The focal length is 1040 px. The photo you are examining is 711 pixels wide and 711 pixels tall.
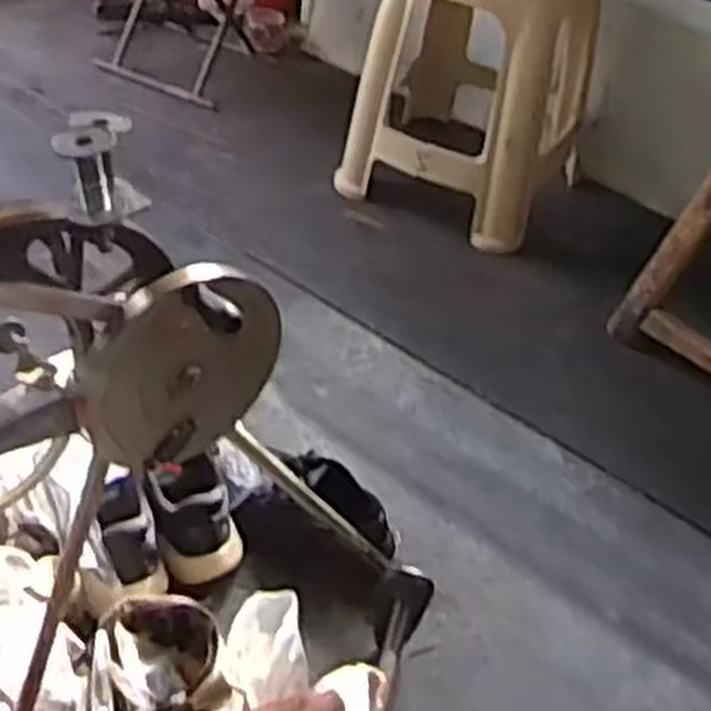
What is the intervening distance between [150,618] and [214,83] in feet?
3.431

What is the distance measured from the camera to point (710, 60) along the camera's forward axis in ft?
4.978

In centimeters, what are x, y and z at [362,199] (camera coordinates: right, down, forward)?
(1.1, -24.0, 160.8)

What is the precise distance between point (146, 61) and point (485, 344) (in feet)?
2.849

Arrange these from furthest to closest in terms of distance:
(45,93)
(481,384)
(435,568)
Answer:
(45,93), (481,384), (435,568)

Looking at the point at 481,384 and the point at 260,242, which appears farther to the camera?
the point at 260,242

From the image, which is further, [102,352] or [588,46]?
[588,46]

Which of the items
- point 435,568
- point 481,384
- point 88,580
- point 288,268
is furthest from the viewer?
point 288,268

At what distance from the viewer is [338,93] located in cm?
173.5

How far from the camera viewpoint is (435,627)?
103.4 cm

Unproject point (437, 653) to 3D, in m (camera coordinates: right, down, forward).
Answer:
(0.079, 0.288, 1.017)

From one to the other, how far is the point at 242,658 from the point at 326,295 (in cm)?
65.7

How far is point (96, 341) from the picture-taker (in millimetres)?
708

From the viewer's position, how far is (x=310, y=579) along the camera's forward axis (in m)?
1.045

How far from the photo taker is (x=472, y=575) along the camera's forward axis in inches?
44.04

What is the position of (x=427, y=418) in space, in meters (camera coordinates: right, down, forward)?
(0.088, 0.077, 1.284)

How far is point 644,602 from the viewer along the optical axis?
109.3cm

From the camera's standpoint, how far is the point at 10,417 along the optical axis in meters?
0.698

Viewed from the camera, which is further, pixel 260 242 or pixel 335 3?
pixel 335 3

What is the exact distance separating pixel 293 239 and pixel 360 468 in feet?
1.589

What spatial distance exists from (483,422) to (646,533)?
0.234 m

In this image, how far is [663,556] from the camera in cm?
113.4

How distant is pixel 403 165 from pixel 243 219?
0.263 meters
